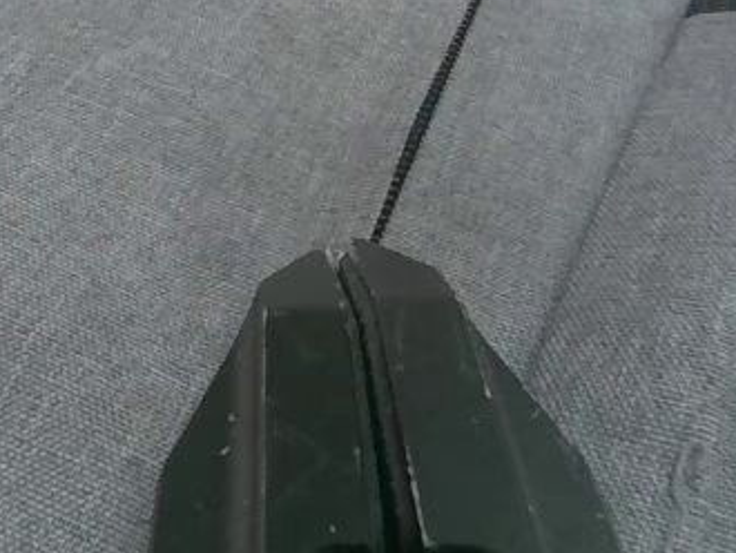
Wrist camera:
Which one is closer to the lens, pixel (605,527) or pixel (344,212), in this image? Format: JSON
Answer: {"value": "pixel (605,527)"}
How far away does pixel (545,360) sit from the point where this was shot (m)? Round it. Format: JSON
Answer: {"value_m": 0.10}
How far off is pixel (366,255) from whoever took this picture (m)? Round it. Format: JSON
Answer: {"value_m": 0.09}
Give an estimate of the distance between pixel (311,179) and pixel (545,360). Use m. Round it. Format: JSON
Answer: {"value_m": 0.04}
Estimate depth: pixel (311,179). Use m. Round it. Format: JSON
Answer: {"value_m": 0.11}
Give me the direct distance from pixel (282,328) to pixel (605,527). Use m. Round it. Format: JSON
Answer: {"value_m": 0.03}
What's the as-the-crow-flies distance from pixel (391,424) to pixel (344,212) (m)? Round it. Format: JSON
Answer: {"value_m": 0.04}
Determine whether pixel (391,424) is located at a distance greater than 0.037 m from the camera. Format: JSON
Answer: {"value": true}
